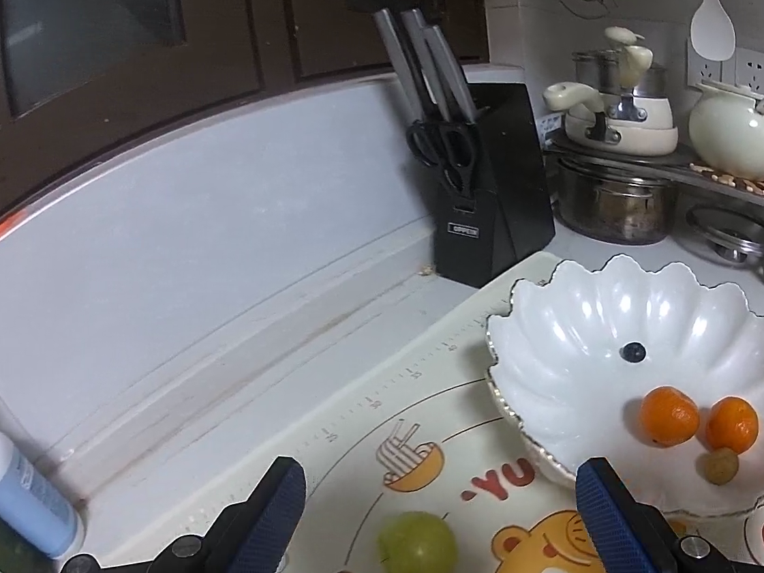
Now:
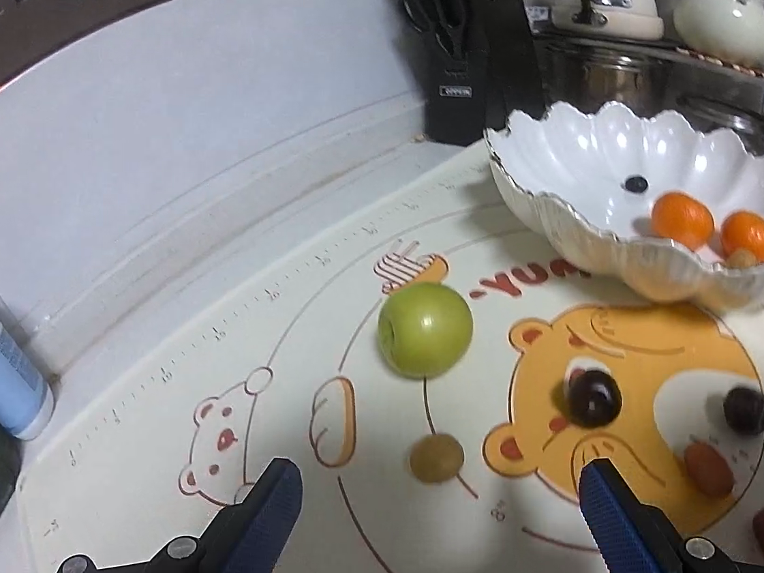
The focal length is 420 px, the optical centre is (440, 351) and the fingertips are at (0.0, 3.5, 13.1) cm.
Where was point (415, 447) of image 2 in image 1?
out of view
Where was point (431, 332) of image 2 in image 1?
[422, 559]
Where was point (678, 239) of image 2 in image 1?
[662, 442]
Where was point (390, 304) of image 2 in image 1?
[388, 520]
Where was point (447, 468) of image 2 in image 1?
out of view
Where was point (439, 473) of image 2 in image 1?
out of view
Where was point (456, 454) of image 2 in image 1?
out of view
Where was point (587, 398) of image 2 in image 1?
out of view
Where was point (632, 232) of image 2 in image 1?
[620, 422]
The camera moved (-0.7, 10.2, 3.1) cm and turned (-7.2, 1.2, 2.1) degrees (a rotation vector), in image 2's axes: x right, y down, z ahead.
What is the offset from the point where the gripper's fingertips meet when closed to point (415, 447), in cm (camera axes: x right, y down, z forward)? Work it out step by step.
Match in image 1: out of view, so can't triangulate
Depth ≈ 17.7 cm
Right of the camera = (x − centre x) × depth ÷ focal length = (415 − 440) × 17.7 ÷ 420 = -1.1 cm
Down from the camera = (y − centre y) × depth ÷ focal length = (447 − 351) × 17.7 ÷ 420 = 4.0 cm
Offset = (right, down, depth) − fingertips = (-1.1, 4.0, 17.7) − (0.0, 3.5, 13.1) = (-1.1, 0.5, 4.6) cm
Between the fingers? no
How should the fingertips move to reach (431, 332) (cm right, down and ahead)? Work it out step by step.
Match in image 1: (422, 559)
Lens distortion: too large to triangulate
Depth ≈ 19.7 cm
Right of the camera = (x − centre x) × depth ÷ focal length = (431 − 440) × 19.7 ÷ 420 = -0.4 cm
Down from the camera = (y − centre y) × depth ÷ focal length = (332 − 351) × 19.7 ÷ 420 = -0.9 cm
Offset = (right, down, depth) − fingertips = (-0.4, -0.9, 19.7) − (0.0, 3.5, 13.1) = (-0.4, -4.4, 6.6) cm
Between the fingers? no
